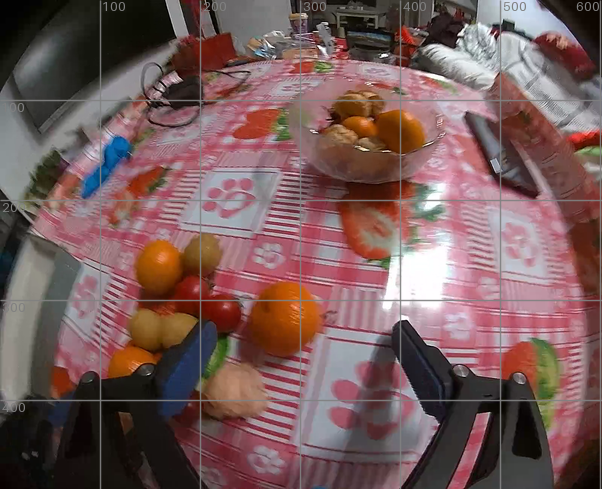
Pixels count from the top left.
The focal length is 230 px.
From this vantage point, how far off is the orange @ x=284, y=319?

About 9.9 centimetres

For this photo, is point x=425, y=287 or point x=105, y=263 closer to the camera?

Point x=425, y=287

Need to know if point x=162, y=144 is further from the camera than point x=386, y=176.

Yes

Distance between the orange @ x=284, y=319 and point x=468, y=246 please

About 13.9 centimetres

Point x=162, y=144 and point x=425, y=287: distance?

About 33.8 centimetres

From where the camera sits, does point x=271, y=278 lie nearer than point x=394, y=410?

No

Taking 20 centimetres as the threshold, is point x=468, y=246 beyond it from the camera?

No

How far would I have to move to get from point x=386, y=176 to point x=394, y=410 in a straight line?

About 14.7 centimetres

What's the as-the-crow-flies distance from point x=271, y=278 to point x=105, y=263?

About 16.7 centimetres

